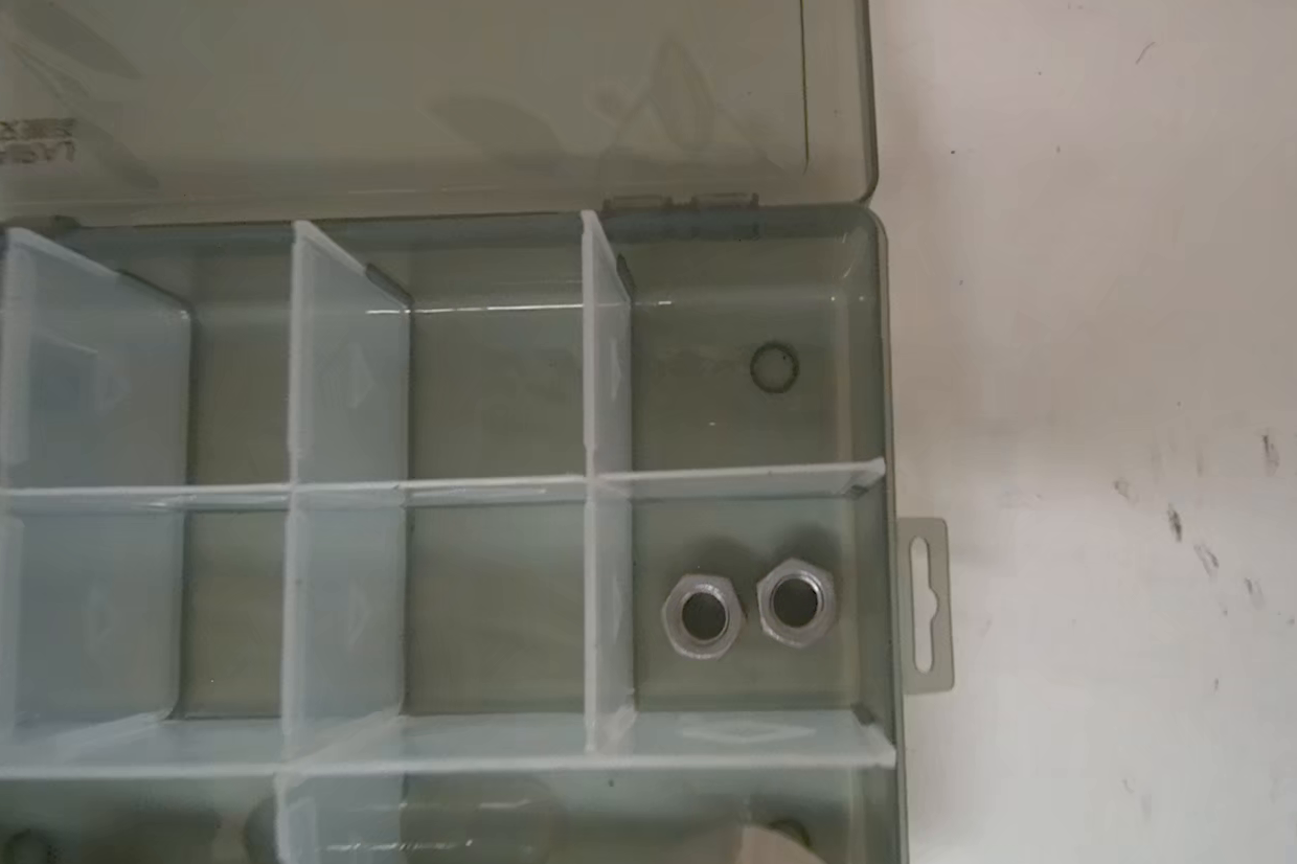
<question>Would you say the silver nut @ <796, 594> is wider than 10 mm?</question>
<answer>yes</answer>
